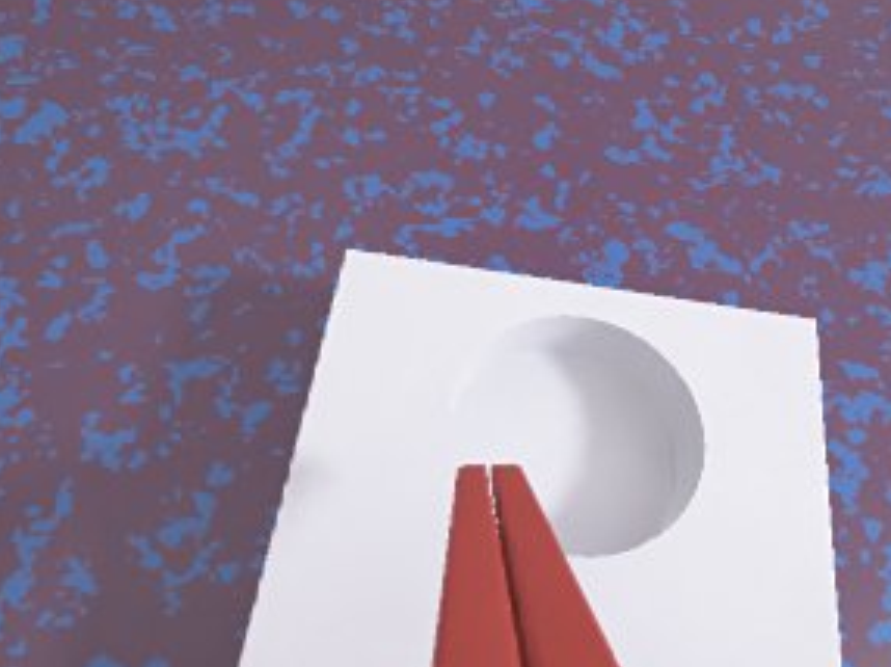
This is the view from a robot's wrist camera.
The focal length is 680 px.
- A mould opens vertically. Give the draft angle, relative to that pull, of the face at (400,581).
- 90°
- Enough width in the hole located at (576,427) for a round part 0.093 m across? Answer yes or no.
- no
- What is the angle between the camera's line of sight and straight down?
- 29°
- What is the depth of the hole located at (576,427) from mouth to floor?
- 0.016 m
